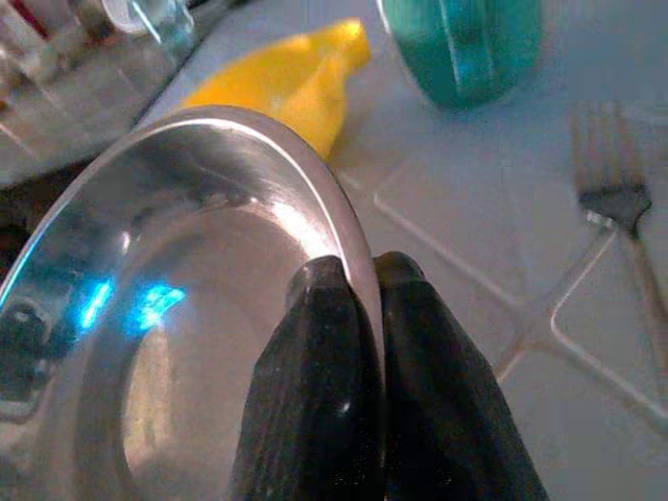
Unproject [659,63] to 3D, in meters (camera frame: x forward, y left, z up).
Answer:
(0.189, -0.146, 0.081)

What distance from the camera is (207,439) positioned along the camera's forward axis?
12.7 centimetres

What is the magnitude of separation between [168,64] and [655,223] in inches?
24.75

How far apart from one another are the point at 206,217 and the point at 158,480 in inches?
3.42

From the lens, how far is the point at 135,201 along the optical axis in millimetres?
153

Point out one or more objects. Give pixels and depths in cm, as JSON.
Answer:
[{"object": "fork", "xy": [626, 224], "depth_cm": 14.1}, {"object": "teal cup", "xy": [466, 48], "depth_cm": 18.4}]

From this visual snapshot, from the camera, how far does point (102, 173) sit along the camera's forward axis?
0.474 ft

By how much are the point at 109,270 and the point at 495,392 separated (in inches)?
5.92

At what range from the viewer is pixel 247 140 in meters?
0.114

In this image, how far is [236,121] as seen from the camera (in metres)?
0.112

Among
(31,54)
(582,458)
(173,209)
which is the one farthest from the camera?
(31,54)

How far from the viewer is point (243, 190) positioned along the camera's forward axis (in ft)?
0.455

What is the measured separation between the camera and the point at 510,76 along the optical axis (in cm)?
19.0

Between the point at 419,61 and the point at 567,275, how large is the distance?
12.2 centimetres

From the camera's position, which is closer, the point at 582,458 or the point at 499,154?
the point at 582,458

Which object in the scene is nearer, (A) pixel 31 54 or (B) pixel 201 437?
(B) pixel 201 437

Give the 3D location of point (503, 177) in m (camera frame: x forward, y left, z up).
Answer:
(0.180, -0.073, 0.028)

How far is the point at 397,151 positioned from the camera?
0.227 meters
